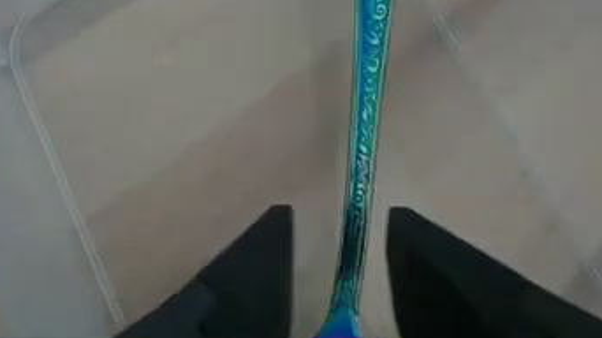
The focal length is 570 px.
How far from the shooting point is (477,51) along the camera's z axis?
0.547 feet

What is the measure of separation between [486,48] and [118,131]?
0.107 metres

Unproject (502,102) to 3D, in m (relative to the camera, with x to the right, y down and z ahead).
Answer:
(0.058, -0.019, 0.164)

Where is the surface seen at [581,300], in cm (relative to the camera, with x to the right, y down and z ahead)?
(7.4, 3.4, 15.2)

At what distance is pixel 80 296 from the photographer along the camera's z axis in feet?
0.414

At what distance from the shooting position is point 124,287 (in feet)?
0.422

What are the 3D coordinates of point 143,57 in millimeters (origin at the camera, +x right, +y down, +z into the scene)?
(-41, -29, 145)

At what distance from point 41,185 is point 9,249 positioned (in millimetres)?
15

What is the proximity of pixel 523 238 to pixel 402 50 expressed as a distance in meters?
0.061

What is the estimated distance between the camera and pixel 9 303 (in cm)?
12.3

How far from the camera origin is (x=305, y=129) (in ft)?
0.484

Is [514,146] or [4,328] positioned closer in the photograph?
[4,328]

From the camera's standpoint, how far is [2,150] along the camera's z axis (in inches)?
5.18

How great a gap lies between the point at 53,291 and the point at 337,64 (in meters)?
0.090

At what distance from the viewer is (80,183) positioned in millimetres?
133

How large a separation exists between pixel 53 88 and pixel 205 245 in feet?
0.176

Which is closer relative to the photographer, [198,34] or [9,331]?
[9,331]

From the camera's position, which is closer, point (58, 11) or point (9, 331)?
point (9, 331)

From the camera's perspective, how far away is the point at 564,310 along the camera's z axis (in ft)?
0.220

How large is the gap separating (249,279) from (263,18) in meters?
0.098

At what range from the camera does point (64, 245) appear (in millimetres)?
128
